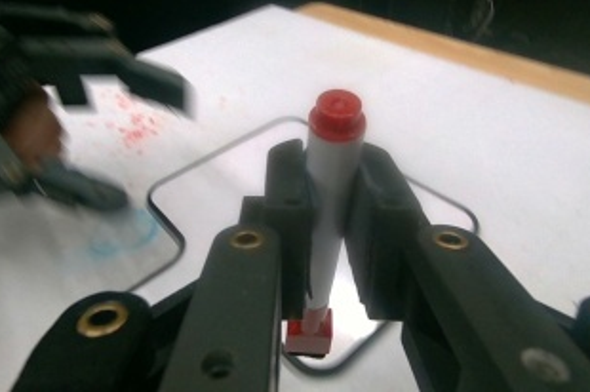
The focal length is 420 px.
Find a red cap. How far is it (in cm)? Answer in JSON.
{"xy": [337, 120], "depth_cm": 8.3}
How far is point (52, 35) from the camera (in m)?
0.241
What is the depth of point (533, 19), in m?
1.690
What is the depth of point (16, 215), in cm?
32.3
